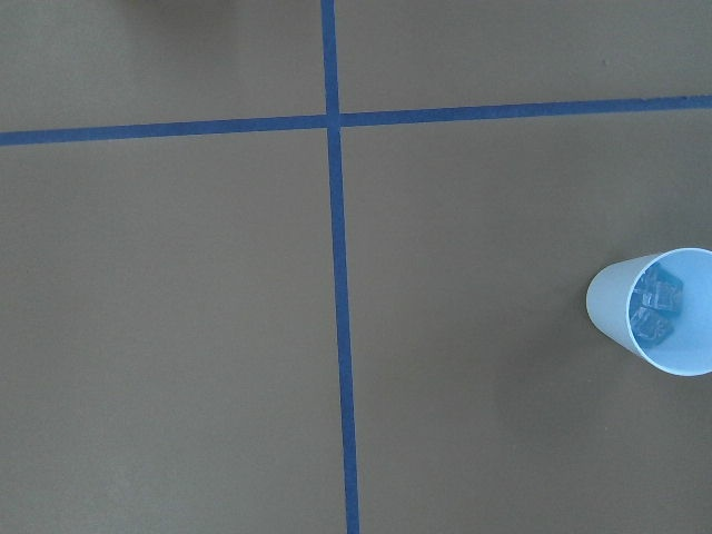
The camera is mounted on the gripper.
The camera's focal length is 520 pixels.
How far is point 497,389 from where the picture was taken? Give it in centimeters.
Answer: Approximately 39.8 cm.
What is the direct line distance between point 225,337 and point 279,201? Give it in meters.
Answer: Approximately 0.113 m.
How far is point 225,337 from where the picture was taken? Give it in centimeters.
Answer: Approximately 40.0 cm.
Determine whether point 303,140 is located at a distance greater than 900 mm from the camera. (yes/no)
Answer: No.
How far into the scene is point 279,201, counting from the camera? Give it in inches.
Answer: Approximately 15.5 in.
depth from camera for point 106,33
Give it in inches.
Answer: Approximately 15.4 in.
